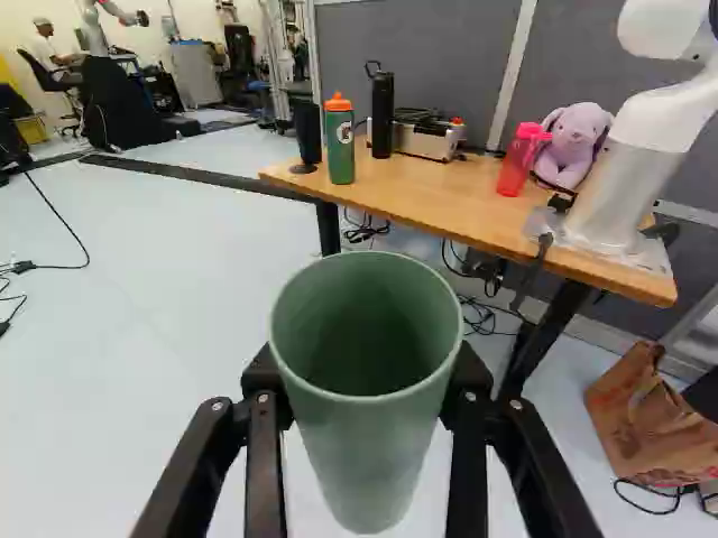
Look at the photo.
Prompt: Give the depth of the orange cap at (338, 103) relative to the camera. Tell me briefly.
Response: In this image, the depth of the orange cap at (338, 103) is roughly 64.2cm.

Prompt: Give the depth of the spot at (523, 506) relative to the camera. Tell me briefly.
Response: In this image, the depth of the spot at (523, 506) is roughly 9.8cm.

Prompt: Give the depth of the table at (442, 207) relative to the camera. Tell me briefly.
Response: In this image, the depth of the table at (442, 207) is roughly 65.6cm.

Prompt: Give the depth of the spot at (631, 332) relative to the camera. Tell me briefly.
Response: In this image, the depth of the spot at (631, 332) is roughly 114.4cm.

